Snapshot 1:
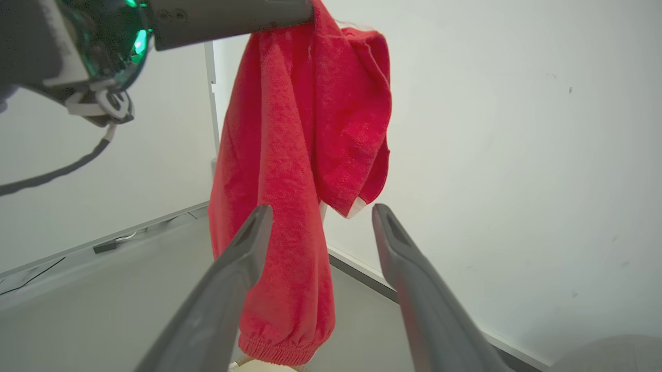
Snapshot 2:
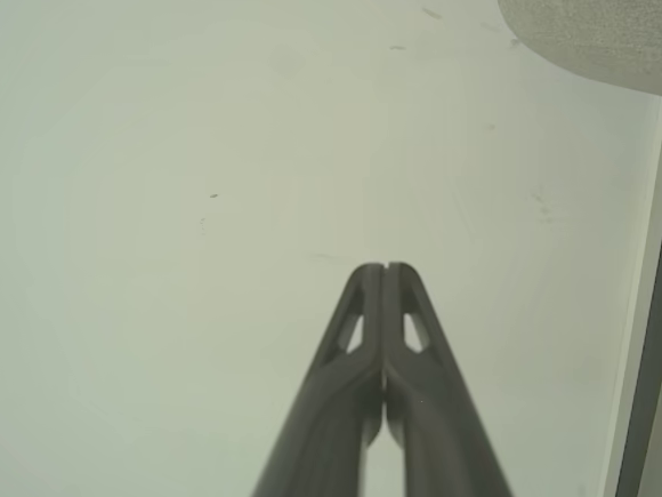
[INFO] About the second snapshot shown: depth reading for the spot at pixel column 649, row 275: 68.0 centimeters.
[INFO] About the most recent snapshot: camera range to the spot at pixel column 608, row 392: 76.5 centimeters.
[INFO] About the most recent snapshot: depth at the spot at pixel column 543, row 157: 62.9 centimeters.
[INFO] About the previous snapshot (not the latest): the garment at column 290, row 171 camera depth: 14.5 centimeters.
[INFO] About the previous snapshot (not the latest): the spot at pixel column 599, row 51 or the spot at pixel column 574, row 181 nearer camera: The spot at pixel column 599, row 51.
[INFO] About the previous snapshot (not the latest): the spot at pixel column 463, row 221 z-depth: 53.4 centimeters.
